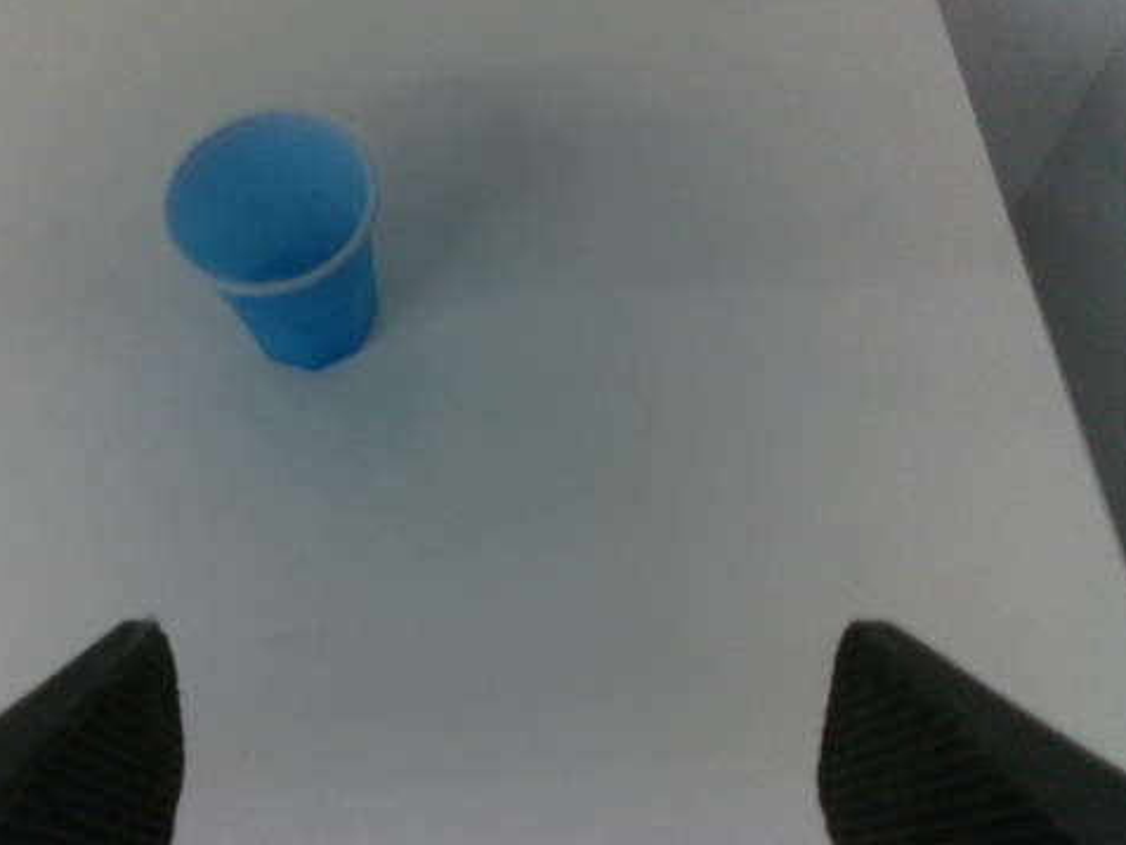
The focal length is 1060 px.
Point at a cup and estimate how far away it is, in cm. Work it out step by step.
Location: (282, 239)
Edges: (213, 133), (371, 321)
Size in the image = √((371 - 213)² + (321 - 133)²) = 246 px
Actual size ≈ 8.5 cm
Distance from the camera = focal length · actual size / size in the image = 1060 · 8.5 / 246 = 36.6 cm
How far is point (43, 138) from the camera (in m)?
0.480
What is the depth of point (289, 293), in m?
0.334
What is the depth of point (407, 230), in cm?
43.9
